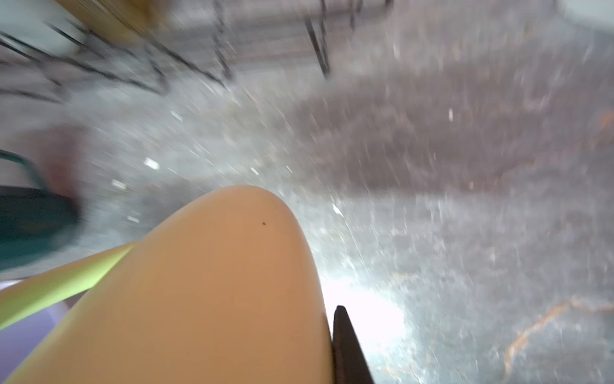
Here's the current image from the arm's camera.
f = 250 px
Can you measure the spot at pixel column 310, row 201 to the spot at pixel column 132, row 38 (cm)? Tell me briefly.
~25.4 cm

In this image, is the spot at pixel column 336, row 115 over 40 cm away from the camera? Answer yes or no.
no

Camera-to-spot at pixel column 527, row 96 range (cm)? Tell me briefly.
Around 22.1 cm.

i need the depth for the spot at pixel column 132, row 38
(in cm) Tell me briefly.
Maybe 27.4 cm.

